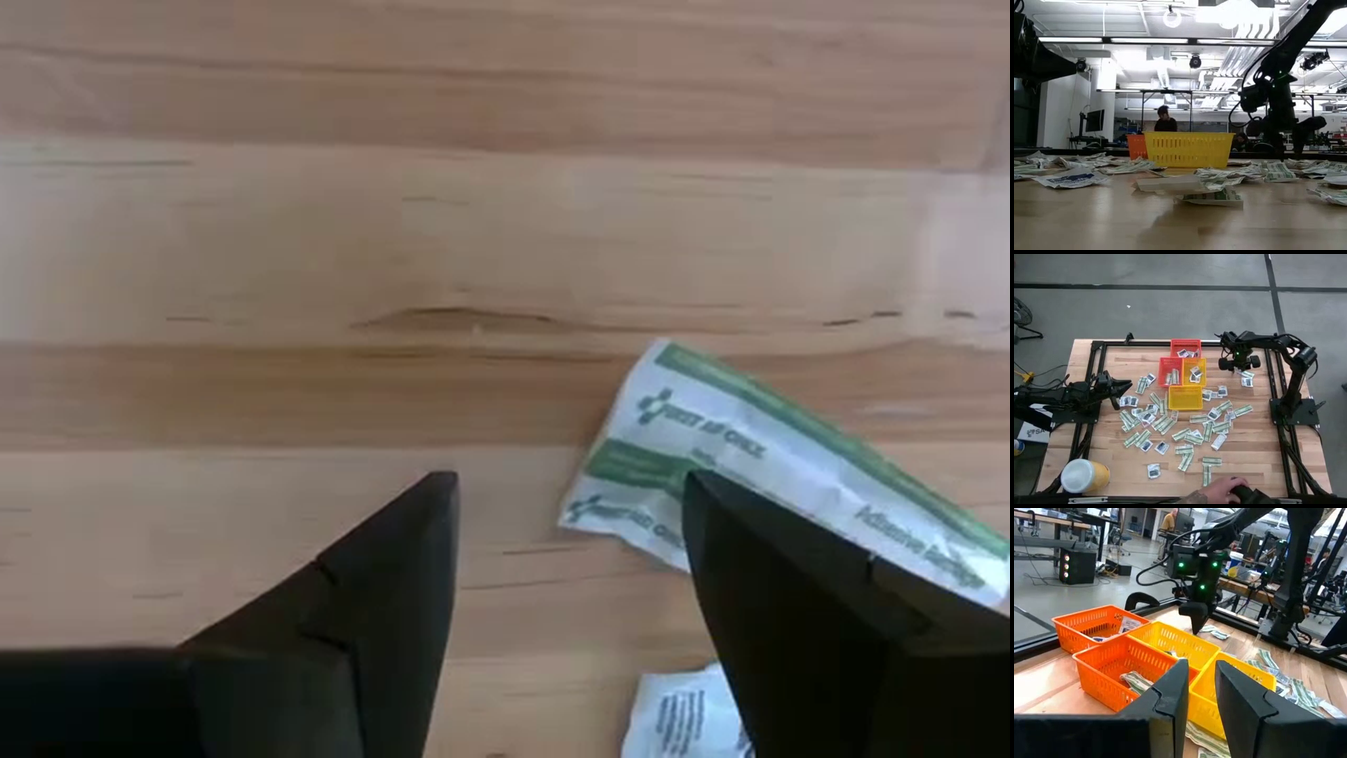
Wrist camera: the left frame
extra camera distance the point at (49, 248) compared to the point at (220, 660):
0.05 m
the point at (433, 160) depth (from camera):
0.09 m
camera-to-point at (42, 400) distance:
0.09 m
spatial distance the point at (875, 546) to the point at (802, 423):
0.03 m
range the point at (42, 400) to the point at (220, 660):
0.07 m
